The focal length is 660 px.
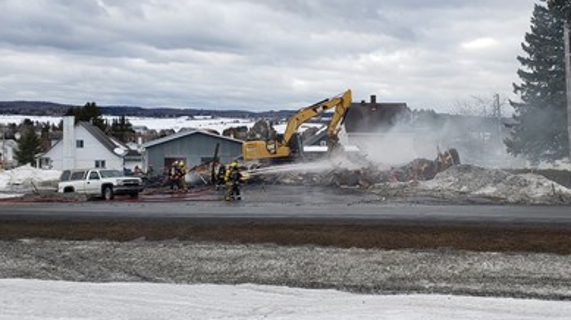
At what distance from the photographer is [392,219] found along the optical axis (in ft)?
61.2

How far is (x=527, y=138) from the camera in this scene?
42.2 m

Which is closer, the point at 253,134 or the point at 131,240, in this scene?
the point at 131,240

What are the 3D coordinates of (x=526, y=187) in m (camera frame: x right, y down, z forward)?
(10.27, 1.17, 27.62)

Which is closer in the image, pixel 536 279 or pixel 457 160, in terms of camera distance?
pixel 536 279

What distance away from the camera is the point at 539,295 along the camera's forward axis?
10404mm

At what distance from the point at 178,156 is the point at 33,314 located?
52.7 meters

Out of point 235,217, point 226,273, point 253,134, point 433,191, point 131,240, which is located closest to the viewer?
point 226,273

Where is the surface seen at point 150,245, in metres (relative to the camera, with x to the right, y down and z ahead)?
(-3.10, 1.99, 15.79)

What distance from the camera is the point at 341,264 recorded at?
13.0 meters

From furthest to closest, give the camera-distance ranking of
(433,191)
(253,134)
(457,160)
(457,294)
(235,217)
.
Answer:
(253,134)
(457,160)
(433,191)
(235,217)
(457,294)

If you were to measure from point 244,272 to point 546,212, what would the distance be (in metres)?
11.8

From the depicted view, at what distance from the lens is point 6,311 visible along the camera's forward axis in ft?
34.5

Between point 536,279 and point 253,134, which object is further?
point 253,134

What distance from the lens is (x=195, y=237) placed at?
16.7 m

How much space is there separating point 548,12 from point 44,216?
1313 inches

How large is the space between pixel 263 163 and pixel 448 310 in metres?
31.9

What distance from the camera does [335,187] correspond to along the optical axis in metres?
35.6

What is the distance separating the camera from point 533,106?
137 feet

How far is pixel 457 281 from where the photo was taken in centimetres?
1147

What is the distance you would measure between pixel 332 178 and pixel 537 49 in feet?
55.5

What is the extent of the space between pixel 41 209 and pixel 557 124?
30.3m

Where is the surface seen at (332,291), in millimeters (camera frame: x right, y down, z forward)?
(804, 2235, 11326)
